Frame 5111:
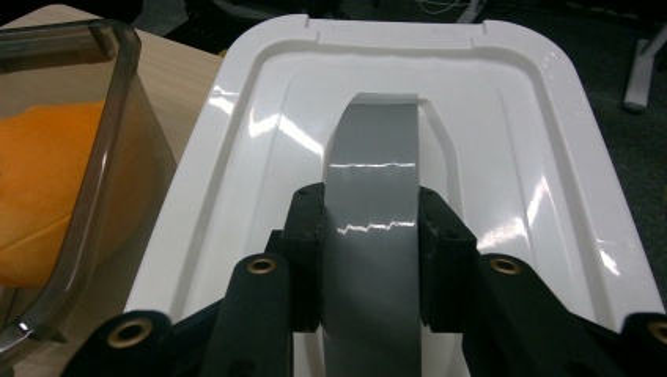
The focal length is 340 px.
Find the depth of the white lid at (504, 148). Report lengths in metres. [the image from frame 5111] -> The white lid at (504, 148) sits about 0.166 meters away.
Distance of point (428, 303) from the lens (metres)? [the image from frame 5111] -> Maybe 0.076 meters.
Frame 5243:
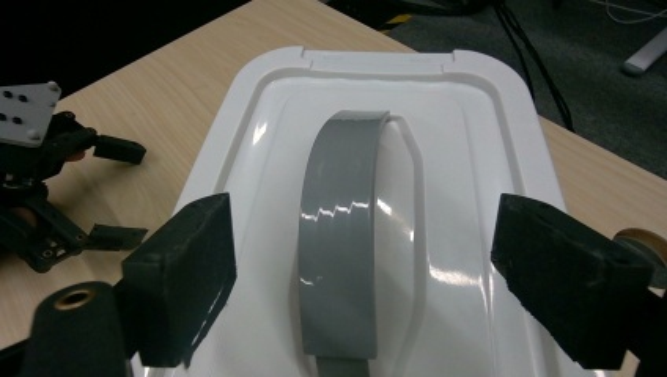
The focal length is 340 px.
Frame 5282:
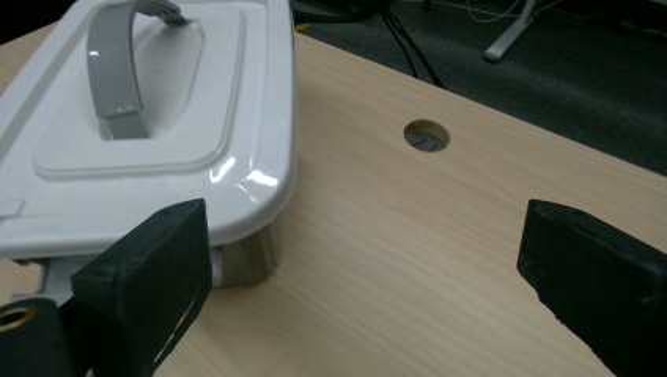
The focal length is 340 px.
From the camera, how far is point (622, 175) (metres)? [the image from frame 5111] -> The depth is 1.116 meters.
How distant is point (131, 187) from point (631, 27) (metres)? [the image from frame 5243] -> Around 1.929 meters.
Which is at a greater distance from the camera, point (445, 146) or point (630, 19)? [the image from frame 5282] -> Probably point (630, 19).
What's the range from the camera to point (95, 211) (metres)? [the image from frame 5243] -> Somewhere near 0.313 meters.
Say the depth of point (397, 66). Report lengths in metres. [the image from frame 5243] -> Looks like 0.217 meters.
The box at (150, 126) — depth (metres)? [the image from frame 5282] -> Estimated at 0.189 meters.
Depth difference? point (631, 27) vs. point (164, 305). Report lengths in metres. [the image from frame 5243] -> It's 1.355 meters deeper.
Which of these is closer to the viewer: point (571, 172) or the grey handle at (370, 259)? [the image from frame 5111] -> The grey handle at (370, 259) sits closer.
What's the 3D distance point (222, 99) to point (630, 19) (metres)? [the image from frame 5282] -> About 2.262 meters apart.
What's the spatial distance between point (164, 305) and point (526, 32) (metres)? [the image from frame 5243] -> That's roughly 1.760 meters.
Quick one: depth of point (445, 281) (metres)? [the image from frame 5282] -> Around 0.275 meters.
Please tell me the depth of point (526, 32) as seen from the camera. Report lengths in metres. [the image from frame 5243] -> Approximately 1.443 meters.
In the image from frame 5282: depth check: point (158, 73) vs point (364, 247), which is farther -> The more distant is point (364, 247).
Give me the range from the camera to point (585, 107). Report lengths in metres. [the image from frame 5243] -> That's 1.203 meters.
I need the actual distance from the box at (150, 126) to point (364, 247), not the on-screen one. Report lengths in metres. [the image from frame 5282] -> The distance is about 0.185 meters.
